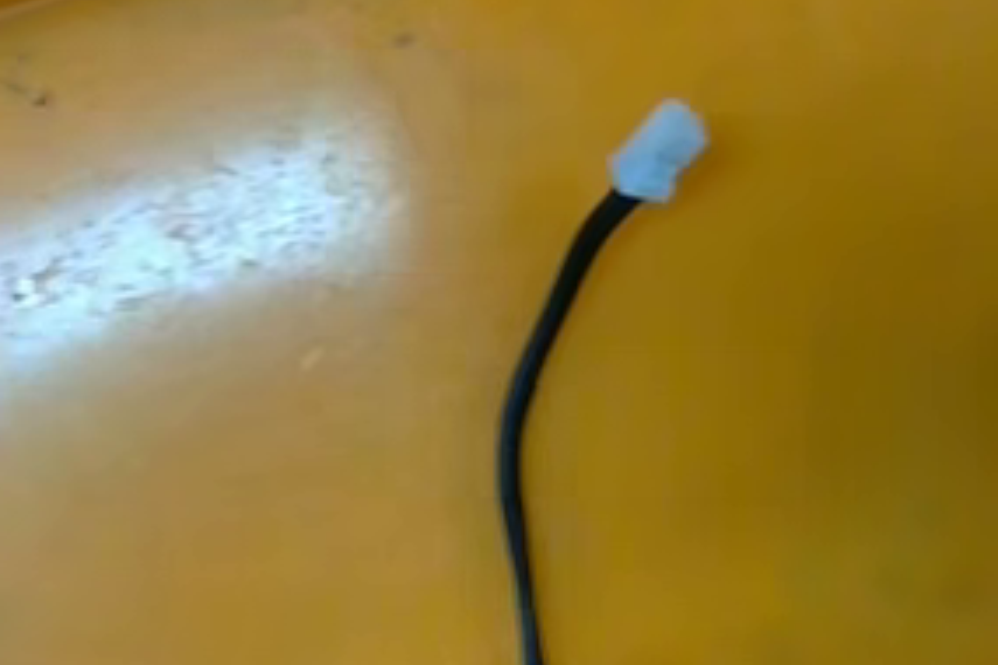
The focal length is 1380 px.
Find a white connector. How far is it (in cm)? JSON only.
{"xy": [663, 141], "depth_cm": 13.9}
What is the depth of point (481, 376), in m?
0.144
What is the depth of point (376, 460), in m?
0.145
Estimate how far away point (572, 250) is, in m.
0.141
